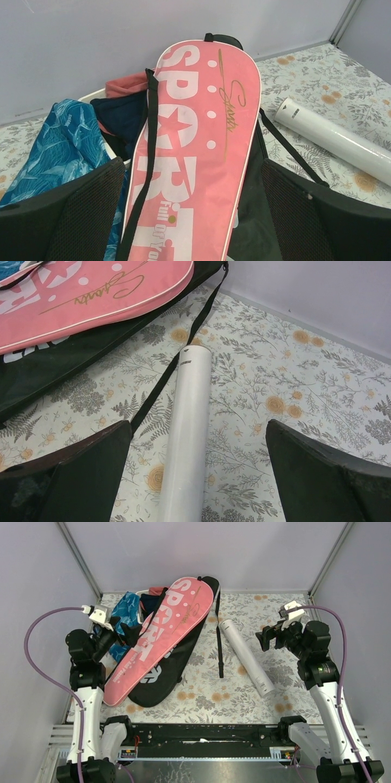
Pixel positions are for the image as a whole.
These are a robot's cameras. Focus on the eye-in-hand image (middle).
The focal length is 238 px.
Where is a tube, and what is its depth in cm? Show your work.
Pixel: (188, 425)
Opposite edges: (169, 433), (206, 438)
Span in pixels = sqrt((206 - 169)^2 + (438 - 433)^2) = 37 px
True span: about 6.4 cm
Depth = focal length * true span / span in pixels = 238 * 6.4 / 37 = 41.2 cm
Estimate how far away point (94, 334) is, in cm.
43.9
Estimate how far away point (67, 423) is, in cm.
44.0
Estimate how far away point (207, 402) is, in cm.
43.3
